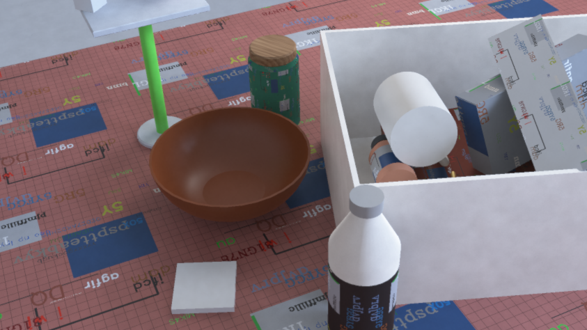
Depth ordering question: the mug @ [415, 120] in front of the bowl @ [230, 163] relative to the camera?
[1] Yes [2] No
1
Between the bottle @ [363, 271] and the surface at [317, 248], what's closest to the camera?
[1] the bottle @ [363, 271] [2] the surface at [317, 248]
1
the depth at the surface at [408, 254]?
[1] 74.1 centimeters [2] 38.2 centimeters
1
Could you check if the surface at [103, 65] is closer to the camera than 52 centimeters?
[1] No [2] Yes
1
